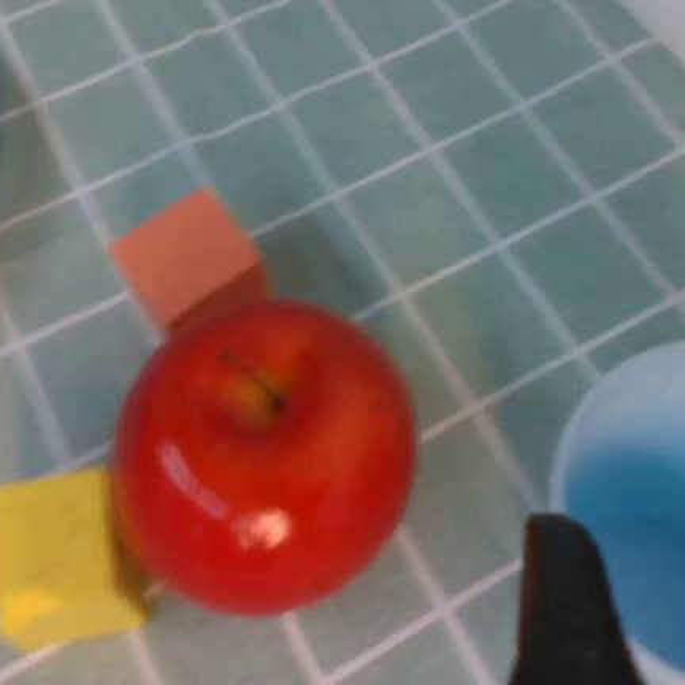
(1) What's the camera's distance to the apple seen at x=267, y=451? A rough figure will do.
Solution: Looks like 10 inches.
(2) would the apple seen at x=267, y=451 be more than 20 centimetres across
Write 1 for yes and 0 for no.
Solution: 0
